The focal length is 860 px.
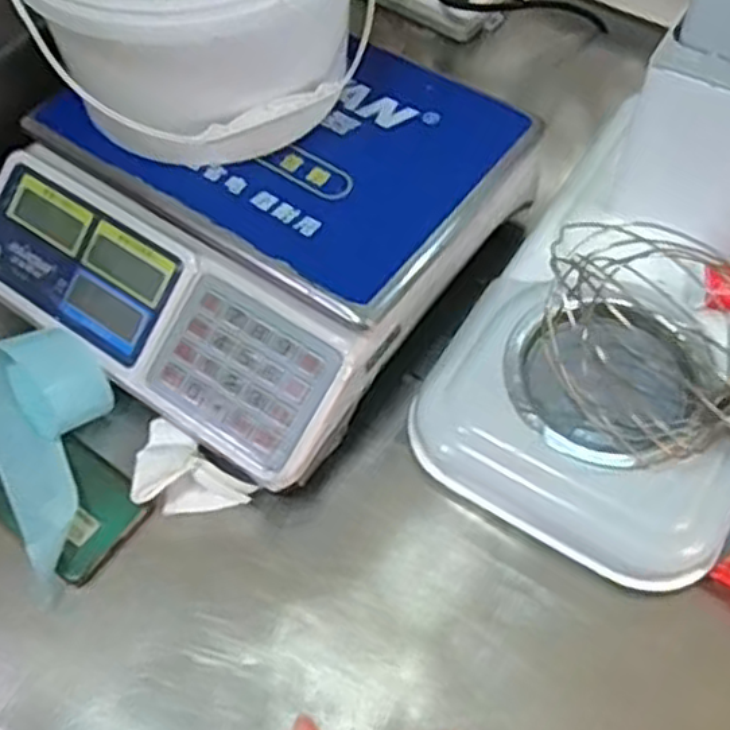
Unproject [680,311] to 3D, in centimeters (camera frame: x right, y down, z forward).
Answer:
(22.2, -3.8, 61.2)

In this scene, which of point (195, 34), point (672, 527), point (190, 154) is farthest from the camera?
point (190, 154)

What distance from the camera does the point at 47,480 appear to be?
1.924 feet

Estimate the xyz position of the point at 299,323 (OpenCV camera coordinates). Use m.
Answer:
(-0.043, -0.027, 0.564)

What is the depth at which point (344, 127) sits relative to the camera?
0.633 meters

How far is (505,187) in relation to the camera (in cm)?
63.4

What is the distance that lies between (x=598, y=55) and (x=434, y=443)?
1.622 ft

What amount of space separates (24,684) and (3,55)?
46.9 cm

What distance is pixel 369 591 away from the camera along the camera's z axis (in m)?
0.574

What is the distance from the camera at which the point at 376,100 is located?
0.643 metres

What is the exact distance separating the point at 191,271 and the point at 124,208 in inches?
2.93

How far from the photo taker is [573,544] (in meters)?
0.577

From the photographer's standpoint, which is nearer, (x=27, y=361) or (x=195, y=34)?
(x=195, y=34)

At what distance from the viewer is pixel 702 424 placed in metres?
0.565

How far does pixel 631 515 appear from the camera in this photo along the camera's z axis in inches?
22.18

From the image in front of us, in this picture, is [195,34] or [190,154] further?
[190,154]

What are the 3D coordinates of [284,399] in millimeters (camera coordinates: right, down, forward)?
(-52, 22, 564)

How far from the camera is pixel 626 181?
0.649 metres

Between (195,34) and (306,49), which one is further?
(306,49)

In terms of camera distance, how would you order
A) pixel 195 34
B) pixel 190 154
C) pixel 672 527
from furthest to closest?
pixel 190 154 > pixel 672 527 > pixel 195 34

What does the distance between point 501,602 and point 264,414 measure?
196 mm

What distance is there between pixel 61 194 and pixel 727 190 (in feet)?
1.566

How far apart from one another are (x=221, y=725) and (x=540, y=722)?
0.193 meters
